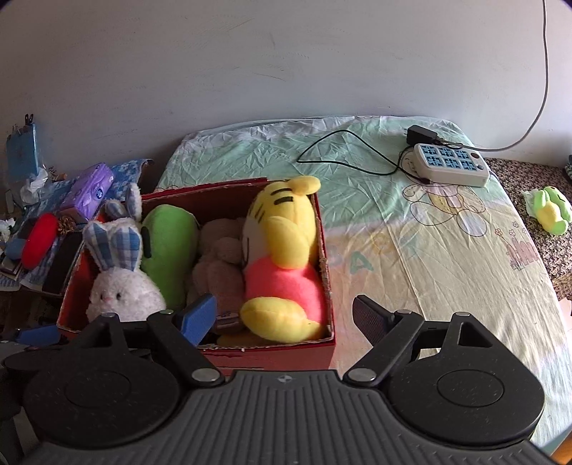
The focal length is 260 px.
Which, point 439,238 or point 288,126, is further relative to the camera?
point 288,126

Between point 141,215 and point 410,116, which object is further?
point 410,116

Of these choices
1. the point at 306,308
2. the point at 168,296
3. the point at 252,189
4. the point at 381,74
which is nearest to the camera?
the point at 306,308

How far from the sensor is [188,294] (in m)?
0.290

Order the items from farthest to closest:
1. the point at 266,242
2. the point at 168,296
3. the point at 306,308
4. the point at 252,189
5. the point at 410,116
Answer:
1. the point at 410,116
2. the point at 252,189
3. the point at 168,296
4. the point at 266,242
5. the point at 306,308

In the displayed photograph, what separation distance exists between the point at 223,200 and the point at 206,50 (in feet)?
1.487

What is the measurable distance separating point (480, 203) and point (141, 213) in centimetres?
58.8

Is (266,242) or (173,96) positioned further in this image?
(173,96)

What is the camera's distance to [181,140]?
70.7cm

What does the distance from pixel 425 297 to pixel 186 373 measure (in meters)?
0.354

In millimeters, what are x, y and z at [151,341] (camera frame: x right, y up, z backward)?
(-47, -38, -79)

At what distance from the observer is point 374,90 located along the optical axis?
0.594 meters

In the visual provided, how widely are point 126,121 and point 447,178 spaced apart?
0.844m

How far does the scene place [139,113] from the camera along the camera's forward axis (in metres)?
0.625

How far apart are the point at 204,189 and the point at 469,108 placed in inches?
30.30

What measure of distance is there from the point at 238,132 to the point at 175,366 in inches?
25.63

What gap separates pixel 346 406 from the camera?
1.82 inches

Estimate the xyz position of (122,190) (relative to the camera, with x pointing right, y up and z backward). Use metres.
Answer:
(-0.408, 0.104, -0.571)

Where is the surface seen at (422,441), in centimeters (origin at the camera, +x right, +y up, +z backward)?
(2.6, -3.9, -3.4)

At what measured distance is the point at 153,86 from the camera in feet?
1.868

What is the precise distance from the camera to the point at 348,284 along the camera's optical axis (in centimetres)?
35.9

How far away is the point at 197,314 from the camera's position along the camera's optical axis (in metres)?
0.106

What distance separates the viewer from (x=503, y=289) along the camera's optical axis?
310 mm
